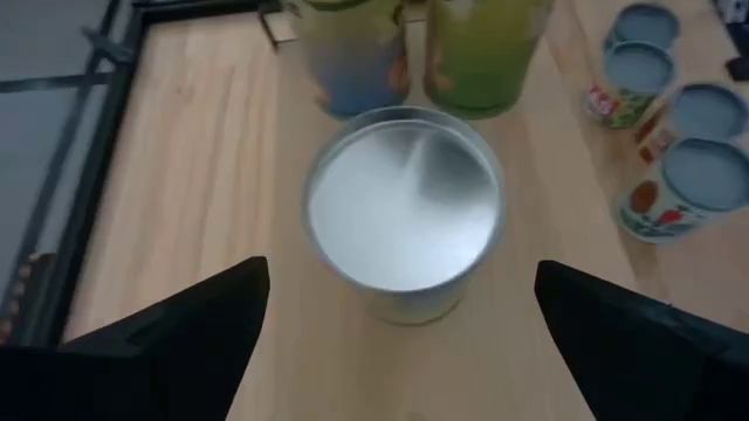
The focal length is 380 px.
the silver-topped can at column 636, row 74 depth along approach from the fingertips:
285 millimeters
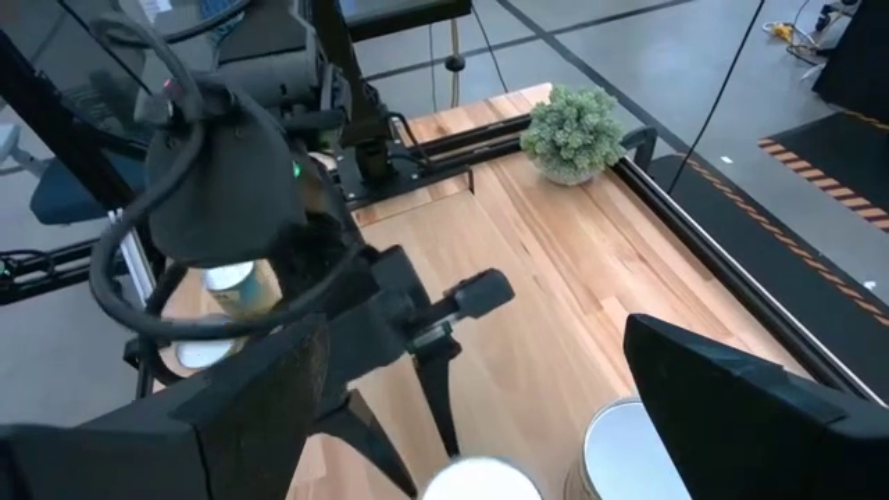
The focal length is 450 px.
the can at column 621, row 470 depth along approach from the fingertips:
72 millimeters
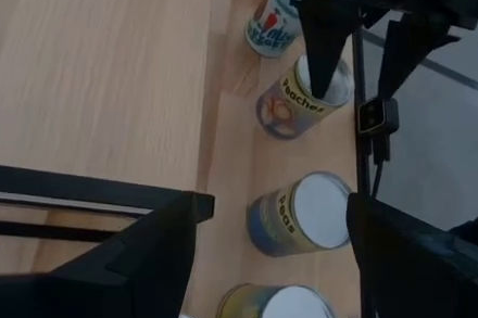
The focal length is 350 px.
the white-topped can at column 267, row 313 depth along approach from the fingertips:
105 millimeters
